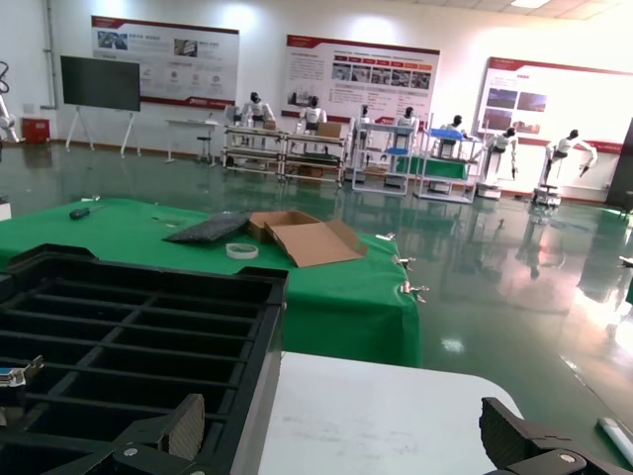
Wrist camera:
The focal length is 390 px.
Prompt: The spot at pixel (67, 301) or the spot at pixel (55, 359), which one's closer?
Response: The spot at pixel (55, 359)

Prompt: What is the direct line distance between the spot at pixel (55, 359) and the spot at pixel (132, 85)?
Response: 24.8ft

Prompt: which one closer to camera, the spot at pixel (56, 311) or the spot at pixel (237, 155)?
Response: The spot at pixel (56, 311)

Prompt: So is the spot at pixel (156, 211) further from the camera than 10ft, would you say?
Response: No

